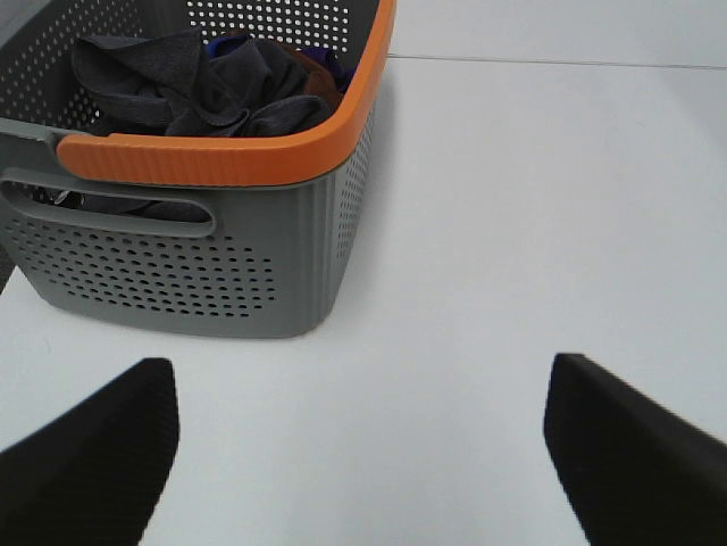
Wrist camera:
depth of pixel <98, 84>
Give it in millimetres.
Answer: Approx. 447 millimetres
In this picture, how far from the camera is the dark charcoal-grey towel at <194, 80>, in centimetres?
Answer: Approx. 43.0 centimetres
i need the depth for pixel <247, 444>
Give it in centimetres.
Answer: Approx. 36.9 centimetres
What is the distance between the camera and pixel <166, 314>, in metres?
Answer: Approx. 0.394 metres
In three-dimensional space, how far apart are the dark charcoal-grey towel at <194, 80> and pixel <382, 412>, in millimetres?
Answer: Approx. 283 millimetres
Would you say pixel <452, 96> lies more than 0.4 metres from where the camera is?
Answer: Yes
